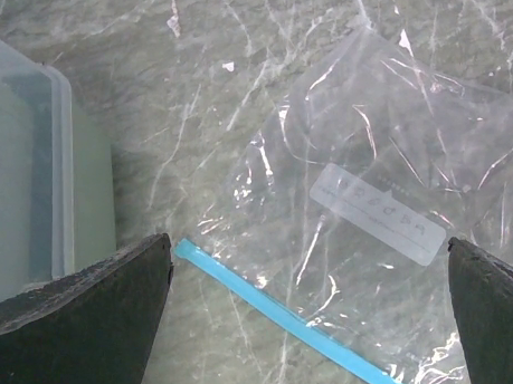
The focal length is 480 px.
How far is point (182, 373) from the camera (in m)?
0.40
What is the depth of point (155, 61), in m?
0.48
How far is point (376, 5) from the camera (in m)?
0.50
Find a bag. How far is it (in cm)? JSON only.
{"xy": [379, 199], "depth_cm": 43.9}
